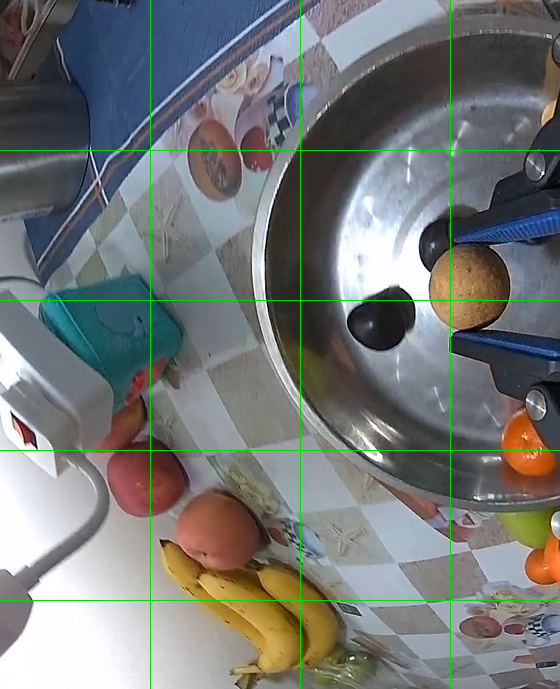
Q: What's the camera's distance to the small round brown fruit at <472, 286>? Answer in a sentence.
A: The estimated depth of the small round brown fruit at <472, 286> from the camera is 0.100 metres.
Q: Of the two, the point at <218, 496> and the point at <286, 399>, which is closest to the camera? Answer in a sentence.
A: Looking at the point at <218, 496> and the point at <286, 399>, the camera sits closer to the point at <286, 399>.
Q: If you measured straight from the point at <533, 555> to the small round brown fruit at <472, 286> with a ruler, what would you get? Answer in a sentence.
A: Going straight from the point at <533, 555> to the small round brown fruit at <472, 286> covers 0.210 metres.
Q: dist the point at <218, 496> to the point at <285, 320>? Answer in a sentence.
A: The actual distance between the point at <218, 496> and the point at <285, 320> is close to 0.203 metres.
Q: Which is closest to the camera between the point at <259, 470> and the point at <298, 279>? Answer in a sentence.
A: Of the point at <259, 470> and the point at <298, 279>, the shallower in depth is the point at <298, 279>.
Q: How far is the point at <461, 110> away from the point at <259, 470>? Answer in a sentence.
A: The distance from the point at <461, 110> to the point at <259, 470> is 0.275 metres.
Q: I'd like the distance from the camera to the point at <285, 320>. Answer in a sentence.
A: In camera coordinates, the point at <285, 320> has a depth of 0.203 metres.
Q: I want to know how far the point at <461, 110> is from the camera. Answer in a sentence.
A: The z-distance from the camera to the point at <461, 110> is 0.140 metres.
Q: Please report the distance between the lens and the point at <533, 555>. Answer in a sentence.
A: The scene depth at the point at <533, 555> is 0.192 metres.
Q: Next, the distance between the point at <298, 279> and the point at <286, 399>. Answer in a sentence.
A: The actual distance between the point at <298, 279> and the point at <286, 399> is close to 0.089 metres.
